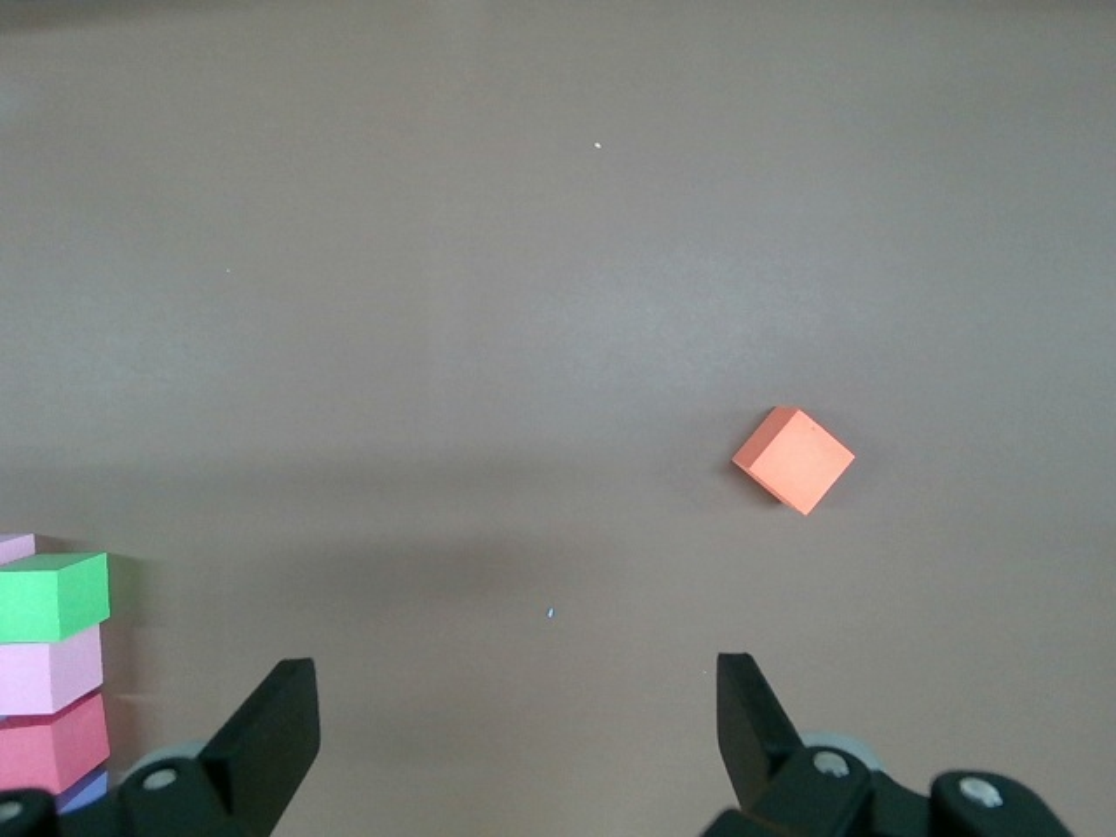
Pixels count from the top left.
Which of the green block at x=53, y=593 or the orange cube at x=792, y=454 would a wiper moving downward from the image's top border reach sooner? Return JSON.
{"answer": "the orange cube"}
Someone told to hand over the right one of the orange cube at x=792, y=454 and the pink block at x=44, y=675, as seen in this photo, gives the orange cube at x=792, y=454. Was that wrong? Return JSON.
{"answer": "no"}
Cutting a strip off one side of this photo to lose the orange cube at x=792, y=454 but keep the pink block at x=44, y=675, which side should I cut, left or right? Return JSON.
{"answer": "right"}
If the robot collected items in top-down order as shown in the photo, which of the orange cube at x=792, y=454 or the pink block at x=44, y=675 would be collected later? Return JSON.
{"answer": "the pink block"}
